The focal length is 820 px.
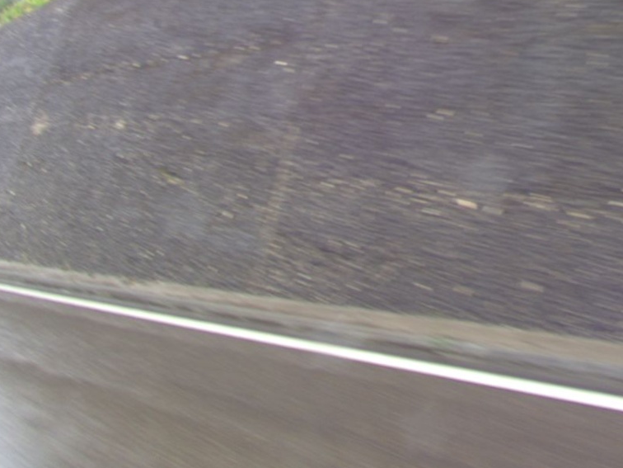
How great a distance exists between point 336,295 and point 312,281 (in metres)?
0.53

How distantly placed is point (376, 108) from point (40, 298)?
6.15 m

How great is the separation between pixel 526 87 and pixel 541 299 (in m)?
2.24

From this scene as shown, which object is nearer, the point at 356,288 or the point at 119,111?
the point at 356,288

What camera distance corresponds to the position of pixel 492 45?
9051 millimetres

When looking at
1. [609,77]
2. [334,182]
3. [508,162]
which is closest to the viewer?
[609,77]

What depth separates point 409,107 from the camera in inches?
389

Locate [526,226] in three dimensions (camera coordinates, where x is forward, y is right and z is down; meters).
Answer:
(8.28, 2.21, -0.07)

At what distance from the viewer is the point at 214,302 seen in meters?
11.8

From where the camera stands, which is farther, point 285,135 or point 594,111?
point 285,135

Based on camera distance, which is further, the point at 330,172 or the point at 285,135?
the point at 285,135

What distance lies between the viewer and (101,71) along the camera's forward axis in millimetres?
17050

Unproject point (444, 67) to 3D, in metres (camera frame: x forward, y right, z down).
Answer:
(9.62, 1.60, -1.93)

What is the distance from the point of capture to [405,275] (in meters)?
9.32

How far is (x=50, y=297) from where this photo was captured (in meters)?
13.2

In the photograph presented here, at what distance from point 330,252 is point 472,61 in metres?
2.92

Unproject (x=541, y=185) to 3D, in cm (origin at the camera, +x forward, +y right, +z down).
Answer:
(824, 236, -49)

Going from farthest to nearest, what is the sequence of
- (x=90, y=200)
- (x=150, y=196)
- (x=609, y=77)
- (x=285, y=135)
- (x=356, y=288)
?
(x=90, y=200), (x=150, y=196), (x=285, y=135), (x=356, y=288), (x=609, y=77)

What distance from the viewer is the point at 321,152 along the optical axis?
35.9 ft

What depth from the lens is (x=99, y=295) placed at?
1320 cm

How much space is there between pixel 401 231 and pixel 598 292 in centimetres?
269

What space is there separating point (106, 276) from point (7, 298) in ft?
6.78

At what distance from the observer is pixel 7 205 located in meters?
19.2
